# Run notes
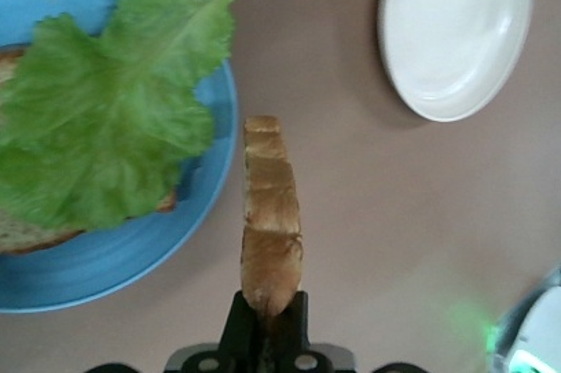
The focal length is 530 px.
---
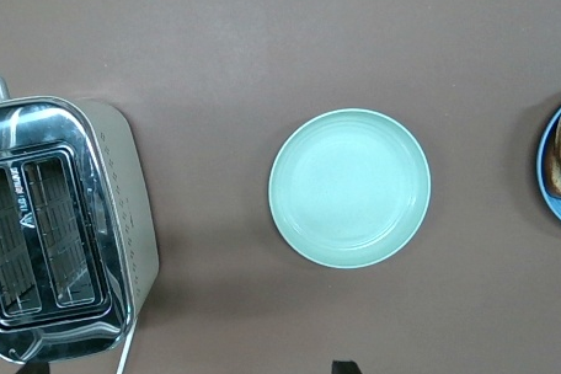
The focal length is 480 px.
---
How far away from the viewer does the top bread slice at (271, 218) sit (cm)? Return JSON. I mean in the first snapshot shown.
{"result_cm": 15.2}
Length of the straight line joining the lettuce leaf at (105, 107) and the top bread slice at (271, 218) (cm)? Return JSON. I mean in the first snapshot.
{"result_cm": 16.9}
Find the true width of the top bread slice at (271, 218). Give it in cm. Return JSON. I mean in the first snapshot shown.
{"result_cm": 1.6}
